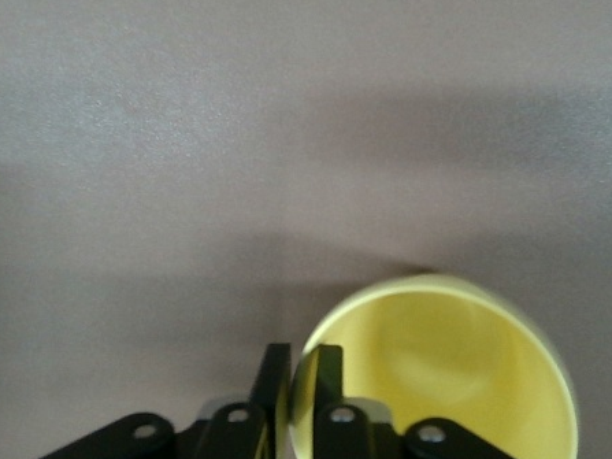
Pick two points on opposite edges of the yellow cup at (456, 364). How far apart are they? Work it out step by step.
Physical size: about 8.3 cm
Edge pixels: (323, 320), (574, 404)
Size in the image = sqrt((574 - 323)^2 + (404 - 320)^2) = 265 px
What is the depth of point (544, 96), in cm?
21.3
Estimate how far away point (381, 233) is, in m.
0.221
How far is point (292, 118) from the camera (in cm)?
21.5
